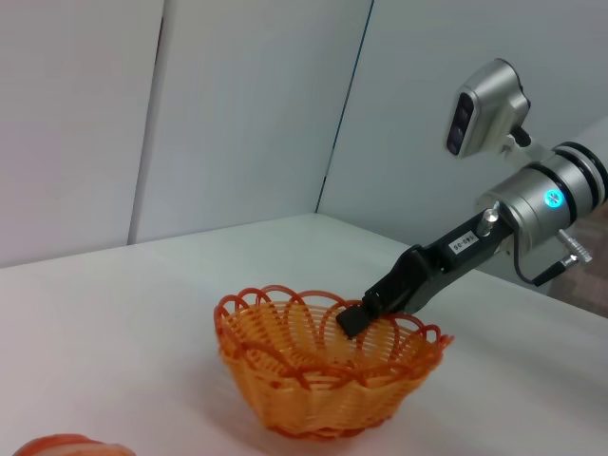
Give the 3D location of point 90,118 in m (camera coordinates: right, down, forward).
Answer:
(-0.168, -0.092, 0.475)

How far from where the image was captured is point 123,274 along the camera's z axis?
502 mm

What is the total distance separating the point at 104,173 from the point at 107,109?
57mm

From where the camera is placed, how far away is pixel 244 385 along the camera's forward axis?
1.035 ft

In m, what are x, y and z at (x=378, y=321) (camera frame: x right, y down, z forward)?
(0.054, 0.061, 0.389)

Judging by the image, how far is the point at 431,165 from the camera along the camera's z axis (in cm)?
83.8

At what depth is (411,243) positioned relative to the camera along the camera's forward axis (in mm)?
869

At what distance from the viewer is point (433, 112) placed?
2.701 feet

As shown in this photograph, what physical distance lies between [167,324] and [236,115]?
0.945 feet

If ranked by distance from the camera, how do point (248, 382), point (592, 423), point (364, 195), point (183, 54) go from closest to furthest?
1. point (248, 382)
2. point (592, 423)
3. point (183, 54)
4. point (364, 195)

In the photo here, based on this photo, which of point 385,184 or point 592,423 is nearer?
point 592,423

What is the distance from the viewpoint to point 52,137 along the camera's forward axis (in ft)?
1.483

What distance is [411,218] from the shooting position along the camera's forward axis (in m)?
0.863

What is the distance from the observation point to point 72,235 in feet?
1.656

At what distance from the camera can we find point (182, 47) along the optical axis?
0.534 metres

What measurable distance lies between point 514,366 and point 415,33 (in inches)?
19.64

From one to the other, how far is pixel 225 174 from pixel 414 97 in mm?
326

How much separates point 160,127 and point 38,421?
1.032ft

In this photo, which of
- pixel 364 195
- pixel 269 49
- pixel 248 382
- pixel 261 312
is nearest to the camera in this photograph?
pixel 248 382

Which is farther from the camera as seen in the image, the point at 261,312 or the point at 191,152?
the point at 191,152

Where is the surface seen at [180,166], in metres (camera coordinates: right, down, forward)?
(-0.119, -0.066, 0.592)

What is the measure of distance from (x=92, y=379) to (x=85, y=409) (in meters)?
0.031

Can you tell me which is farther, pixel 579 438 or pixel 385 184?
pixel 385 184
